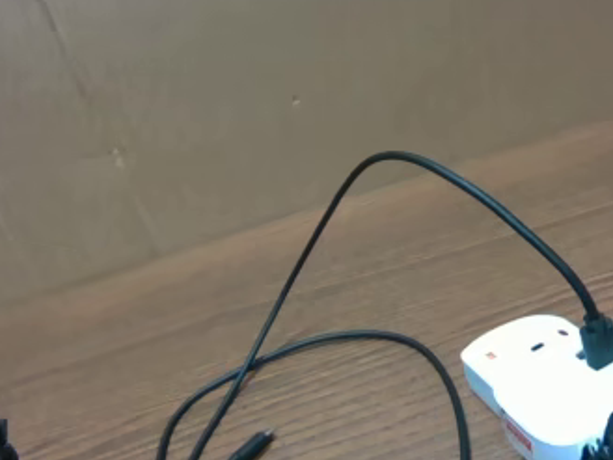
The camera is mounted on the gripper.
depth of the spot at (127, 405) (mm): 447
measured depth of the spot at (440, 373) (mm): 373
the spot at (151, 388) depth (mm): 456
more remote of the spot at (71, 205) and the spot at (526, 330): spot at (71, 205)
